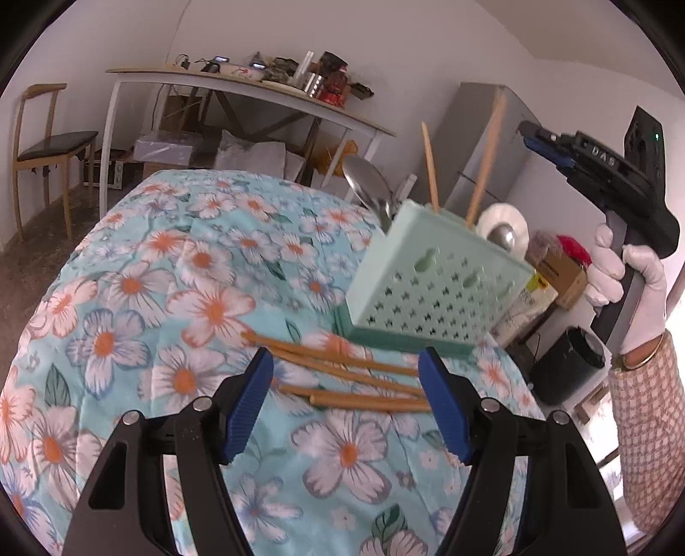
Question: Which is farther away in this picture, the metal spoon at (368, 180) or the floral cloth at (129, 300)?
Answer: metal spoon

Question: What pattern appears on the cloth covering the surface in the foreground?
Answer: The cloth has a pattern of large flowers and leaves on a light blue background.

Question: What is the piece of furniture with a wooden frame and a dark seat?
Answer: A chair

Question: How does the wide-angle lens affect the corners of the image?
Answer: The corners of the image are darkened to black by the edge of the lens's view.

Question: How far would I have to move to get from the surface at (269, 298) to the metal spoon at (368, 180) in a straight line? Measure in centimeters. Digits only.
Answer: 13.7

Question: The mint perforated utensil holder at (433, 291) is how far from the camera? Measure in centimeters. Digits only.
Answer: 22.5

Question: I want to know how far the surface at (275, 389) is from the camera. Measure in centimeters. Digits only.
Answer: 16.8

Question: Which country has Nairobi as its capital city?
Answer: Kenya

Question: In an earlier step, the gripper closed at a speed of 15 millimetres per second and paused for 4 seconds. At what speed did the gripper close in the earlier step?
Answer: The gripper closed at 15 millimetres per second.

